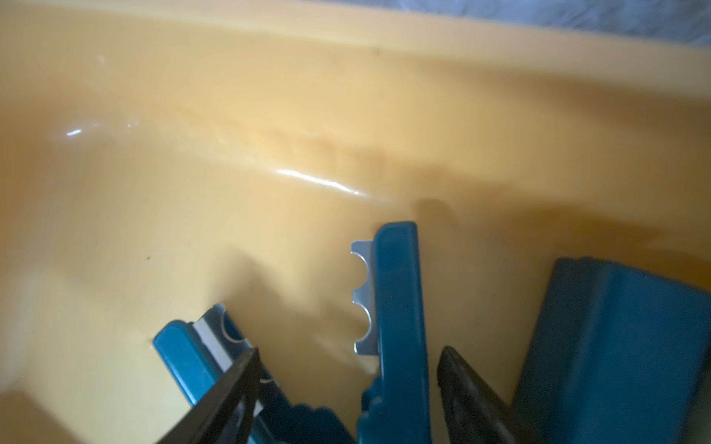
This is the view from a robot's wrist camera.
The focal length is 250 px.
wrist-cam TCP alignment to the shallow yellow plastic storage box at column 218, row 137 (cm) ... left by 6.4; up by 6.8
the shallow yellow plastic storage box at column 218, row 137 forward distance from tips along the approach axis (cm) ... 6.0
